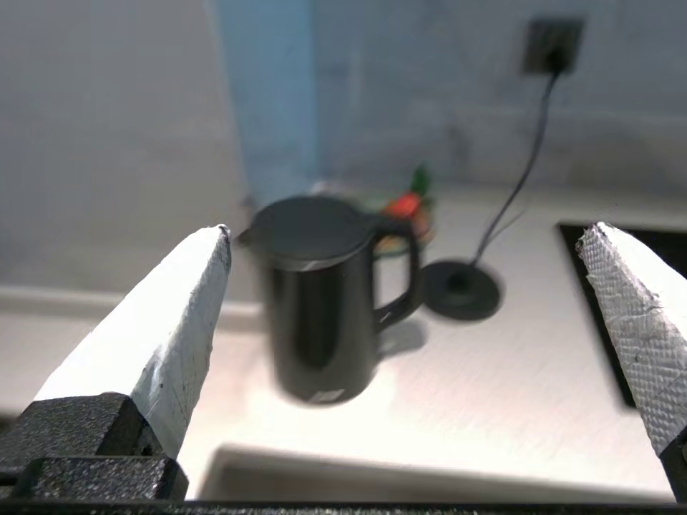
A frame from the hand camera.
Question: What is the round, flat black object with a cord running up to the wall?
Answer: It looks like the power base for an electric kettle.

Question: What's the distance from my viewpoint to the kettle seen at <322, 301>?
Answer: From the viewpoint of this photo, the kettle seen at <322, 301> is 47.7 cm away.

Question: From this vantage point, how far off is the point at <582, 337>?
Answer: The distance from the camera to the point at <582, 337> comes out to 64.9 cm.

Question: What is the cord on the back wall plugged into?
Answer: It is plugged into an outlet on the wall.

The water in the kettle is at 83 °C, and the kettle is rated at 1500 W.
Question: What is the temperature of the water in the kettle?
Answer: The water in the kettle is at 83 °C.

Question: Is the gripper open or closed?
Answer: The gripper is open, with its two fingers spread wide apart.

Question: Is the point at <359, 64> at less than 200 cm from the camera?
Answer: yes

